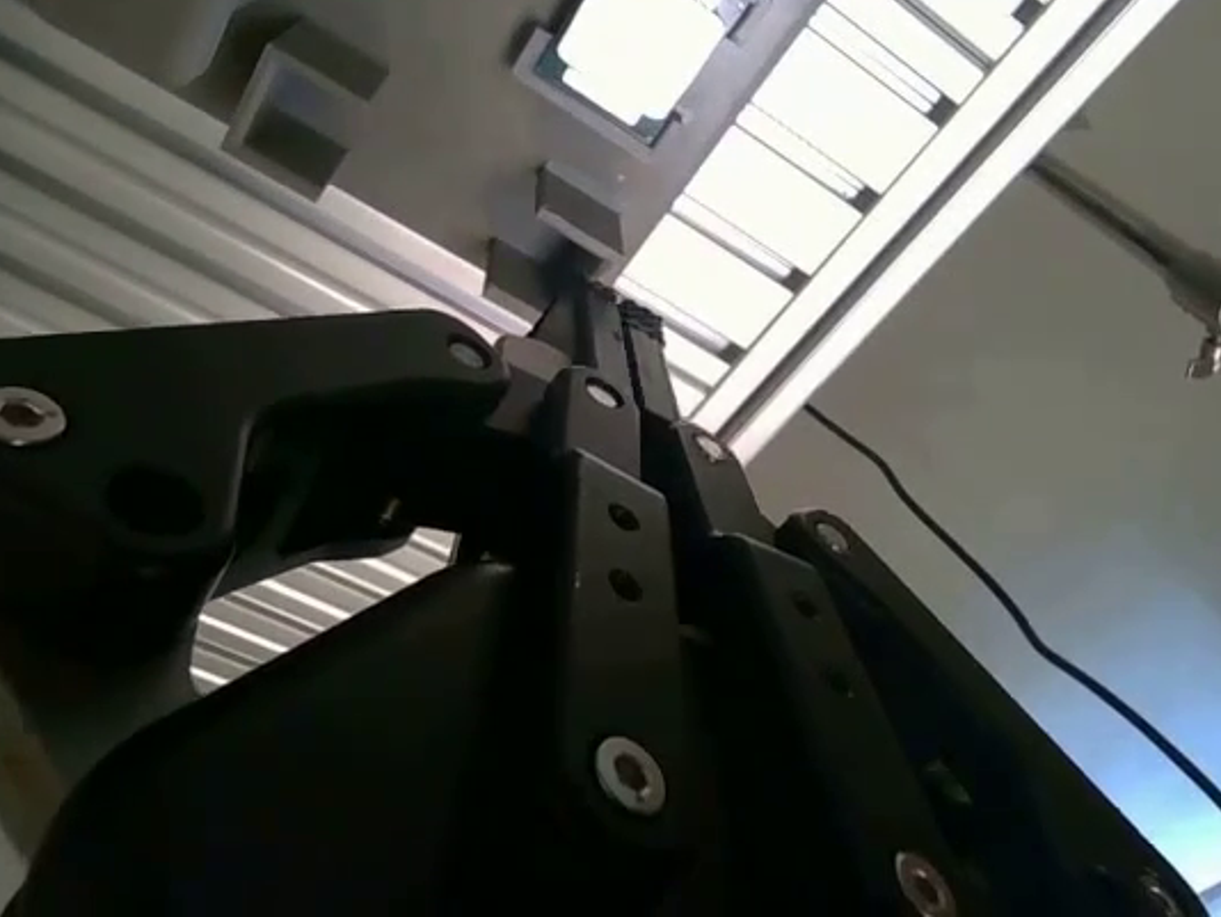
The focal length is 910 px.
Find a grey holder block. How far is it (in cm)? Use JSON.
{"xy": [289, 133], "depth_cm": 29.9}
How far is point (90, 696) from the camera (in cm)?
6.5
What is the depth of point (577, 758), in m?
0.062
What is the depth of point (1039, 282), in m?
1.298
